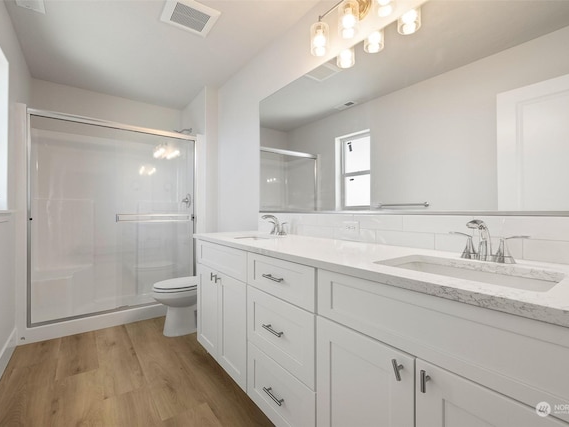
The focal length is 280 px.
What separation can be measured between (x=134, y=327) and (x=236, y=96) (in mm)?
2259

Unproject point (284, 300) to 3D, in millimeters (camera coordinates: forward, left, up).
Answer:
(1125, -1, -347)

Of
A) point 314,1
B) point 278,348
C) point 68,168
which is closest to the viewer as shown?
point 278,348

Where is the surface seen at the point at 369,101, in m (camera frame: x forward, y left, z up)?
(1.51, -0.46, 0.60)

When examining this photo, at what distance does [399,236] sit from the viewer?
1.32 meters

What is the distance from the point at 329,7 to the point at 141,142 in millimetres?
2219

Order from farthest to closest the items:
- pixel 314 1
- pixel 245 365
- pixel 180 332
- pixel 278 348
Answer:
pixel 180 332
pixel 314 1
pixel 245 365
pixel 278 348

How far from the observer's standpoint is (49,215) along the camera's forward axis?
8.31 feet

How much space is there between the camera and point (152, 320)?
2.62 m

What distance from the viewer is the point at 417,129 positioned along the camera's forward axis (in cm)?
128

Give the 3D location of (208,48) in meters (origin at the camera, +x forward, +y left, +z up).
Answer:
(2.29, 0.61, 1.33)

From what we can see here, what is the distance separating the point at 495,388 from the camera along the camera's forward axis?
1.81 ft

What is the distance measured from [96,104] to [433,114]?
11.1ft

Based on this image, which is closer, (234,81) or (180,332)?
(180,332)

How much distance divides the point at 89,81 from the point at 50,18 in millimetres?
982

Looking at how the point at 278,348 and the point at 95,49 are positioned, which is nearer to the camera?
the point at 278,348

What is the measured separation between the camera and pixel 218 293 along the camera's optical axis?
165 cm

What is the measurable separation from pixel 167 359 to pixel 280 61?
2251 millimetres

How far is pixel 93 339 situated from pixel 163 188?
1508mm

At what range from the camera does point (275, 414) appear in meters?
1.17

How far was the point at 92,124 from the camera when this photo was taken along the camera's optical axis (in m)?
2.54

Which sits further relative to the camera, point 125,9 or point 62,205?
point 62,205

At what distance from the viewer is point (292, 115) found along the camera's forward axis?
6.60 ft
